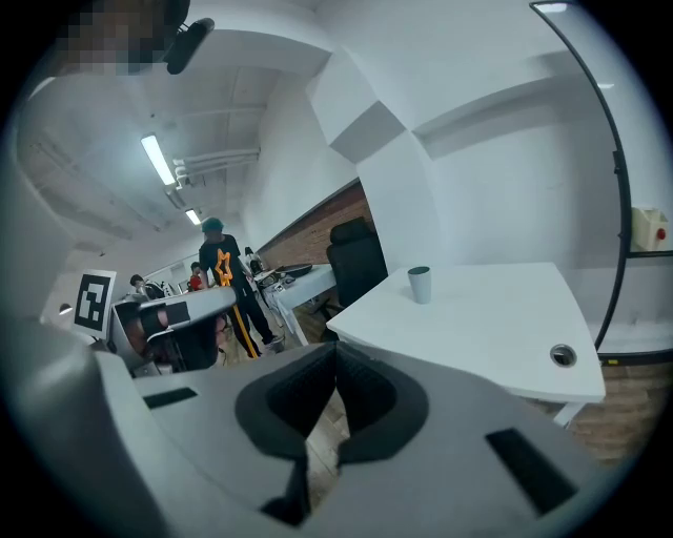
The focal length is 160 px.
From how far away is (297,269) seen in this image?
164.6 centimetres

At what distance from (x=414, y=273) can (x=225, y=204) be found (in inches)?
189.27

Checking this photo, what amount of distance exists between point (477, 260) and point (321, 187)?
1277mm

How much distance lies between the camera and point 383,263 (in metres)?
1.11

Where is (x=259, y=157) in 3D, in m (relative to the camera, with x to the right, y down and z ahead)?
(-1.206, -1.692, 2.052)

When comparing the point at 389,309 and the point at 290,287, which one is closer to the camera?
the point at 389,309

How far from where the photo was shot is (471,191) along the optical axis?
637 mm

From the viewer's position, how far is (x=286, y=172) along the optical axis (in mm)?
1639

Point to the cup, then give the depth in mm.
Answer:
(421,283), 489 mm

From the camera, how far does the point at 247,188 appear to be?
297.1cm

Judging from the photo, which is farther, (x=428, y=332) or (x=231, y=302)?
(x=428, y=332)

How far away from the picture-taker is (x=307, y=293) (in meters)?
1.38

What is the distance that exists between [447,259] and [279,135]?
2.05 metres

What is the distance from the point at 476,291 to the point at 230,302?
26.60 inches

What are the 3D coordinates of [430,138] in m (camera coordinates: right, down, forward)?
(0.513, -0.702, 0.661)

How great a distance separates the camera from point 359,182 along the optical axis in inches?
45.33

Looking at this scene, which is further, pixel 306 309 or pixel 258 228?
pixel 258 228

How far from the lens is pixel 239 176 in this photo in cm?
279.5
